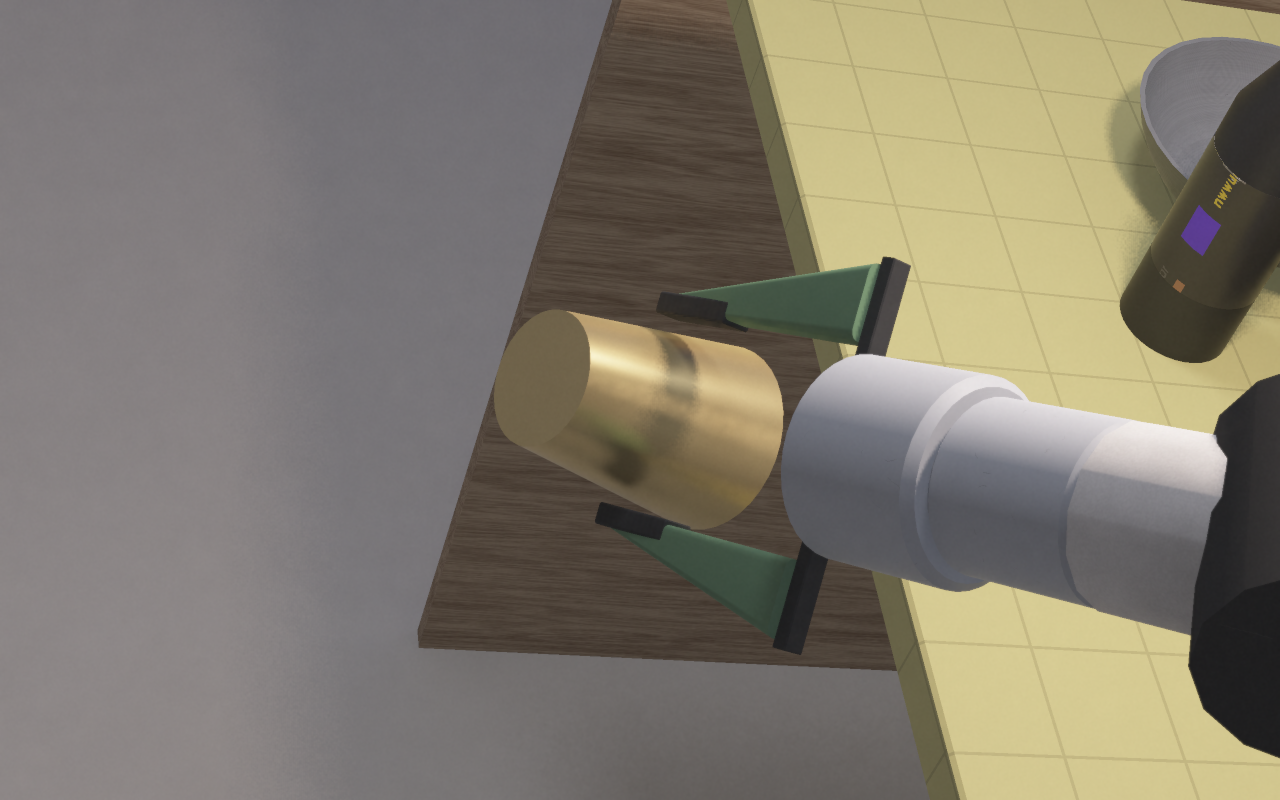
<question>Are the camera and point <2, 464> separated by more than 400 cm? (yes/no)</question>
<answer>No.</answer>
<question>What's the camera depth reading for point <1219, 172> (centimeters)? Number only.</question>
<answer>109</answer>
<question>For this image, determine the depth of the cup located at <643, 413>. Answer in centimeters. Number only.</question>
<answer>78</answer>
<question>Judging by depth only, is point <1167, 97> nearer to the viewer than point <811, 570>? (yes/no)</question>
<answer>No.</answer>
